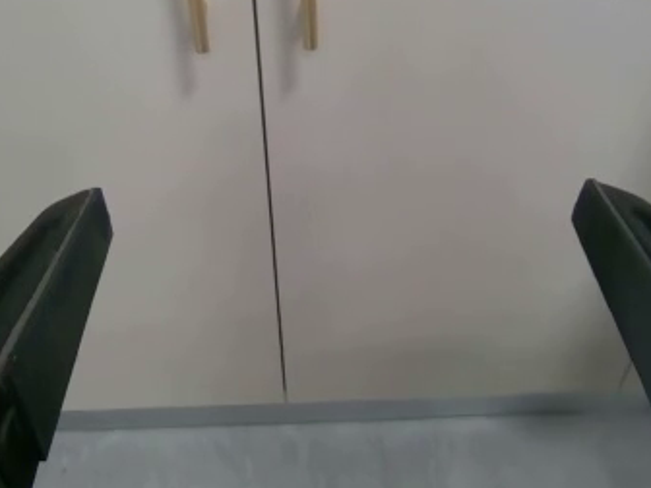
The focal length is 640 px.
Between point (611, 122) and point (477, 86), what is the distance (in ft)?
0.406

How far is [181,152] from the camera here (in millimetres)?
532

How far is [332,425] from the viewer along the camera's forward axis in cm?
85.5

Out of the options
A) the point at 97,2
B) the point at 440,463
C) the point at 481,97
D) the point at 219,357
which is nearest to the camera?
the point at 97,2

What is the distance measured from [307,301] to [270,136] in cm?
19.5

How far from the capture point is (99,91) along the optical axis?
0.492m

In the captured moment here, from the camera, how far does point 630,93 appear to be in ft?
1.723

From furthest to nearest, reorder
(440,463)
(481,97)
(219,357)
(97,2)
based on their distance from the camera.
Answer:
(440,463), (219,357), (481,97), (97,2)

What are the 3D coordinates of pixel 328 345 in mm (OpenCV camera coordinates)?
(3, 110, 699)

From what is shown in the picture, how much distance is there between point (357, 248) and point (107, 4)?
304 millimetres

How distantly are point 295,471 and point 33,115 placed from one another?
53.7 centimetres

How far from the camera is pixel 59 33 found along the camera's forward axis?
0.461 meters

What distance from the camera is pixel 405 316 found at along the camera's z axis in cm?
67.6

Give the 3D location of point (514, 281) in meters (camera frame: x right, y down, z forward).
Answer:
(0.189, 0.038, 0.650)

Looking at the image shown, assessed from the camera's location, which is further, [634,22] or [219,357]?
[219,357]

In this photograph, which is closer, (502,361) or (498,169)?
(498,169)

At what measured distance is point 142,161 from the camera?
1.756 feet

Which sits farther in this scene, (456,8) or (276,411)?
(276,411)

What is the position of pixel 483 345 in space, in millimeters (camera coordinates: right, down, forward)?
(172, 111, 711)

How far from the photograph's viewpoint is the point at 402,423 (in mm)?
860

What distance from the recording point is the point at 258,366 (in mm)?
715

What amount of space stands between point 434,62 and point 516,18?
0.217 ft

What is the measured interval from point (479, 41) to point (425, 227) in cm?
17.9
